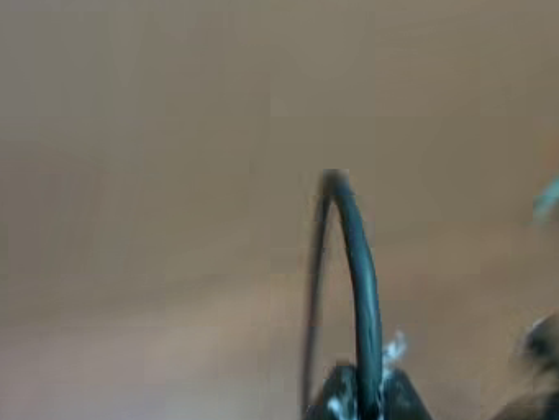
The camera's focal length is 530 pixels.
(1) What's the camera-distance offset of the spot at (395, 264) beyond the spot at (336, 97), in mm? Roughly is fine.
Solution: Roughly 255 mm farther from the camera.
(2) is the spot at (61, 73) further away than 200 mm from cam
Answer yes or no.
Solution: yes
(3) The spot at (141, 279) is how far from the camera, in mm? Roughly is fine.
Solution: Depth: 632 mm.
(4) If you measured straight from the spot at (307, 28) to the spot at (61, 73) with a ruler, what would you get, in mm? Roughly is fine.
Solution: ~201 mm
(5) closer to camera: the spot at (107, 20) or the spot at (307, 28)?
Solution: Going with the spot at (107, 20).
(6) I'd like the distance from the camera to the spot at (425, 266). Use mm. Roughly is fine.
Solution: About 825 mm from the camera.
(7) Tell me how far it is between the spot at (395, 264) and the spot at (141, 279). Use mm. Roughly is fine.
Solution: About 376 mm, straight-line.
